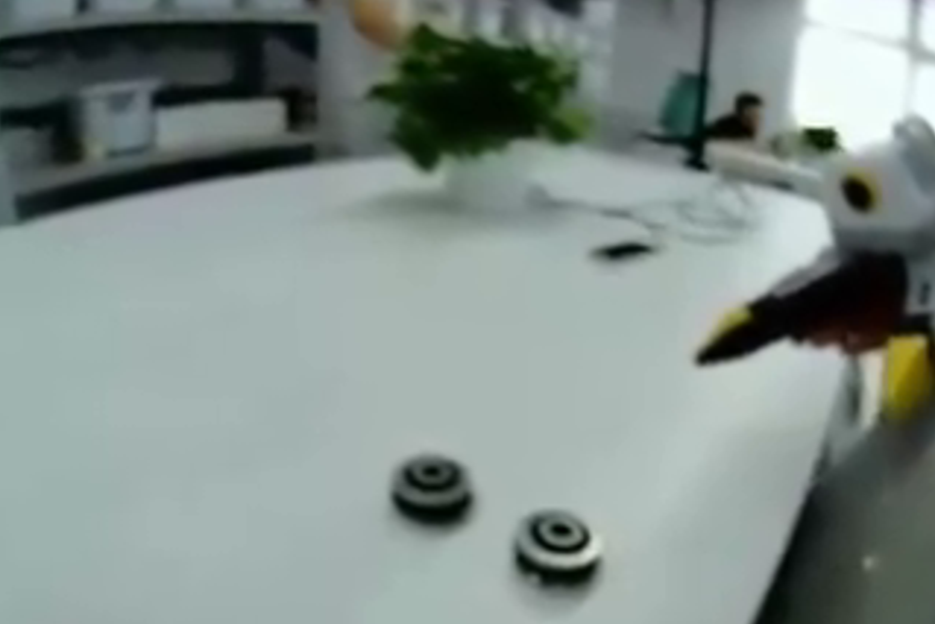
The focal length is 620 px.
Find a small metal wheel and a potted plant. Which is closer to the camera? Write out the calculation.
Small metal wheel: at (429, 484), depth: about 31.8 cm
Potted plant: at (473, 101), depth: about 86.5 cm
Compare the depths: 31.8 < 86.5
Closer to the camera: small metal wheel
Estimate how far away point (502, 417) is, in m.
0.419
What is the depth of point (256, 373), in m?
0.458
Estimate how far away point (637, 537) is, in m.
0.315
